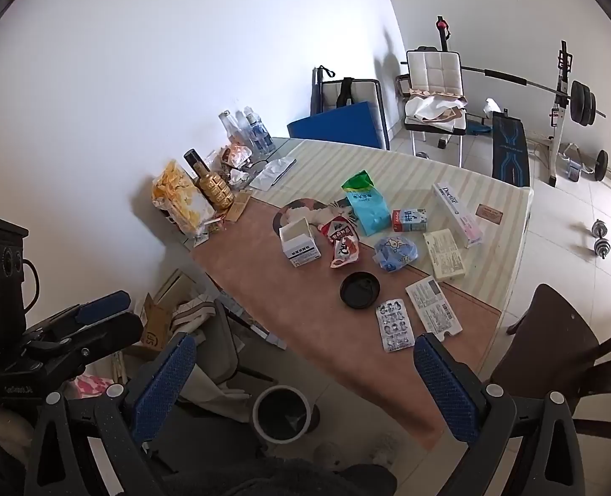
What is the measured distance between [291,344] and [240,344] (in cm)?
94.6

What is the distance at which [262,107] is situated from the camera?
1.138m

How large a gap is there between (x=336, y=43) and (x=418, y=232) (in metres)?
1.414

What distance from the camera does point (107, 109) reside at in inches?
25.16

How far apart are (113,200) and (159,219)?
0.768 ft

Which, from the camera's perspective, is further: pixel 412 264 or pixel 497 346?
pixel 497 346

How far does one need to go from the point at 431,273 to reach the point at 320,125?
1030mm

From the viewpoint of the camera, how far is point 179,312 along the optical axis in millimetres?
996

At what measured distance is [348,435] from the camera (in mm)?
921

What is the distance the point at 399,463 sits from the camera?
2.489ft

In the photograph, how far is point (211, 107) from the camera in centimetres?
95.8

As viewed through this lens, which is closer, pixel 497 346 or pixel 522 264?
pixel 497 346

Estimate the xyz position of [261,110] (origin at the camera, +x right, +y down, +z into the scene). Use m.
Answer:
(-0.212, -0.681, 1.143)

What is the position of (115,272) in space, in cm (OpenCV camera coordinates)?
(-81.4, 9.6, 89.2)

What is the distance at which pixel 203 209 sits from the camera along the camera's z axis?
0.915 m

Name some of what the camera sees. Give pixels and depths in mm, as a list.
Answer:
- black lid [359,290]: 570 mm
- open white box [298,244]: 626 mm
- flattened white box [433,307]: 475 mm
- table [265,286]: 678 mm
- red snack packet [343,244]: 656 mm
- blue wrapper [396,253]: 562 mm

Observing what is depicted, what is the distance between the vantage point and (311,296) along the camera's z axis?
0.610 metres

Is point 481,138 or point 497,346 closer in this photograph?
point 497,346
